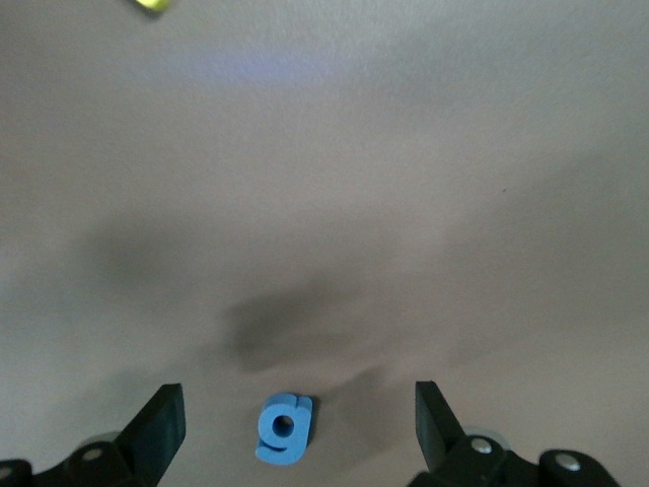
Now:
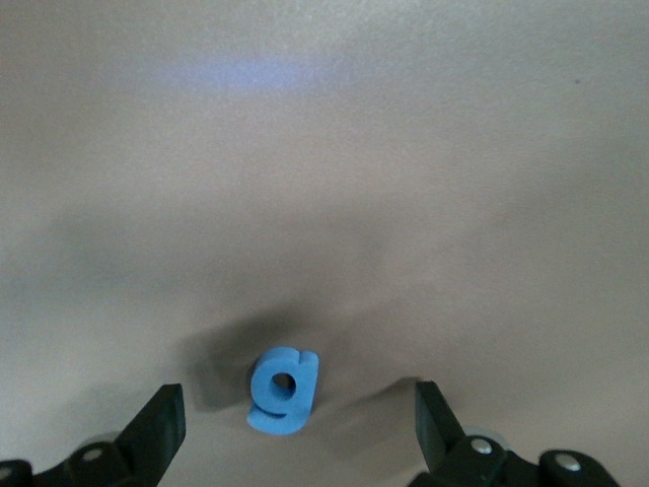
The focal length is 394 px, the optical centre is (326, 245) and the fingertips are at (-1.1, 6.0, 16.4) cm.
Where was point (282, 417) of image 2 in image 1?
[283, 451]
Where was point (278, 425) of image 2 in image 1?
[280, 457]
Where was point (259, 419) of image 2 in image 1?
[264, 453]
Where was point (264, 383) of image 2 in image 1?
[268, 423]
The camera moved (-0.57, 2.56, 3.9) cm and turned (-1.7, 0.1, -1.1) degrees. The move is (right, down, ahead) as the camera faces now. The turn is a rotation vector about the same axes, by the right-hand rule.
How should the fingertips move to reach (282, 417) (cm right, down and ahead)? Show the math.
Same point in image 1: (283, 451)
Lens distortion: small, but the parallax is too slight for a reliable depth
Depth ≈ 14.7 cm
Right of the camera = (x − centre x) × depth / focal length = (282 − 326) × 14.7 / 394 = -1.6 cm
Down from the camera = (y − centre y) × depth / focal length = (417 − 245) × 14.7 / 394 = 6.4 cm
Offset = (right, down, depth) − fingertips = (-1.6, 6.4, 14.7) − (-1.1, 6.0, 16.4) = (-0.5, 0.4, -1.7) cm
Is that point where the fingertips would close? yes
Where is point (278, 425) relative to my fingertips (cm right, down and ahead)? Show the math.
Same point in image 1: (280, 457)
Lens distortion: small, but the parallax is too slight for a reliable depth
Depth ≈ 14.6 cm
Right of the camera = (x − centre x) × depth / focal length = (278 − 326) × 14.6 / 394 = -1.8 cm
Down from the camera = (y − centre y) × depth / focal length = (425 − 245) × 14.6 / 394 = 6.7 cm
Offset = (right, down, depth) − fingertips = (-1.8, 6.7, 14.6) − (-1.1, 6.0, 16.4) = (-0.7, 0.7, -1.8) cm
Is that point where the fingertips would close? yes
